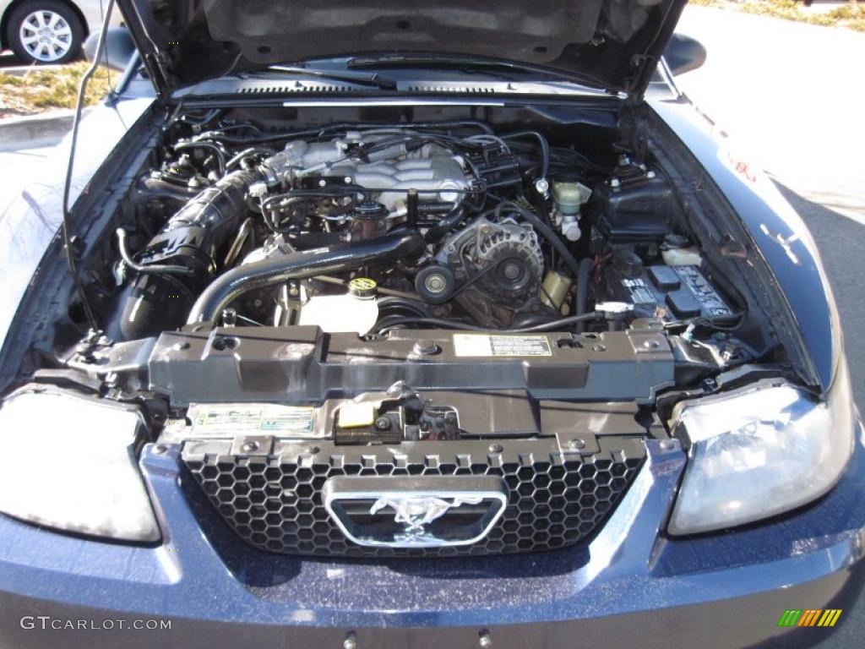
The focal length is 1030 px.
Guess the length of the battery.
Answer: Roughly 0.27 meters at its longest.
From the image, estimate how long the front grille really is.
Answer: Somewhere around 0.73 meters.
